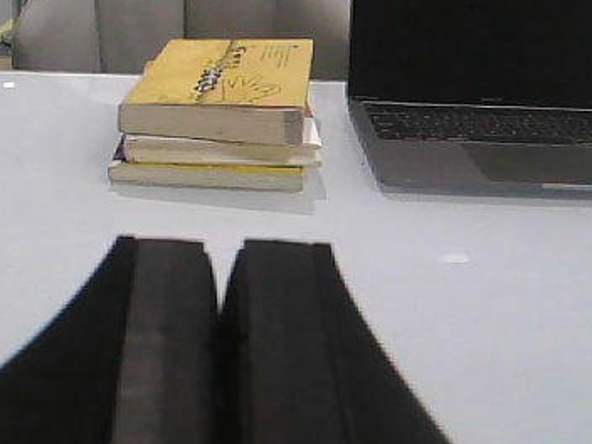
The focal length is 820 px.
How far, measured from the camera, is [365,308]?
0.51 meters

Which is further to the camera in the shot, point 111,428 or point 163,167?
point 163,167

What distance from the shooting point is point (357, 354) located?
0.305 ft

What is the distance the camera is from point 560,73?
85.5 centimetres

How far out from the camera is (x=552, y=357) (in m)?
0.48

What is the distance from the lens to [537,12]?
0.83 m

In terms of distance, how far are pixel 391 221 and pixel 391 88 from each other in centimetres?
26.5

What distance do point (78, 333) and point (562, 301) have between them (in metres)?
0.48

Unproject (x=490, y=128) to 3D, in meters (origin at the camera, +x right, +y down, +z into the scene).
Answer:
(0.181, -0.088, 0.787)

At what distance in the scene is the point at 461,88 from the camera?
2.794ft

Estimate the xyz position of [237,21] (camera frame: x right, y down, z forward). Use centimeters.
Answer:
(-8.3, -29.3, 118.0)

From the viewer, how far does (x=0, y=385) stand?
79 mm

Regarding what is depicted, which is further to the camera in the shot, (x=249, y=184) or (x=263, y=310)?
(x=249, y=184)

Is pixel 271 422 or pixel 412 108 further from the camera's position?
pixel 412 108

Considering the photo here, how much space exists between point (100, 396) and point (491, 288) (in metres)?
0.48

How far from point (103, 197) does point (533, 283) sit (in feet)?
1.02

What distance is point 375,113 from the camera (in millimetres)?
810

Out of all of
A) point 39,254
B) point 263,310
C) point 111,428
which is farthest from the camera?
point 39,254

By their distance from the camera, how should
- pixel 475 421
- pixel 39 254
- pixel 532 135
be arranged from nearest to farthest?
pixel 475 421, pixel 39 254, pixel 532 135

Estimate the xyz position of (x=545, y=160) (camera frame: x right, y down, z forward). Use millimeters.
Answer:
(210, -53, 720)

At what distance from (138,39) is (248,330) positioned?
3.667ft

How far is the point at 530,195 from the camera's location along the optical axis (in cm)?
67.4
